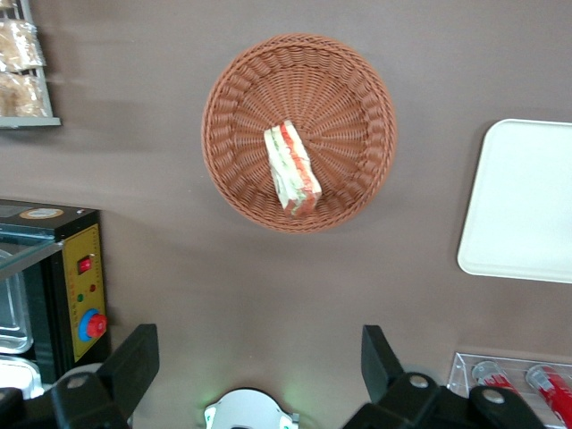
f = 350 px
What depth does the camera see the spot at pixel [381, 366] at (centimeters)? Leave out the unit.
11.5
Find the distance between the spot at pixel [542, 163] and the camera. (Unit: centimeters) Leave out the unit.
55.4
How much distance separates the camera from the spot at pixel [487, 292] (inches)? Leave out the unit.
24.8
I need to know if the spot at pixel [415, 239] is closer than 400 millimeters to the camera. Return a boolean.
false
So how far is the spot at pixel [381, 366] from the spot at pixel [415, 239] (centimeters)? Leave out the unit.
53.0
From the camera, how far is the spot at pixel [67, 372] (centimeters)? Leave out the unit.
59.6
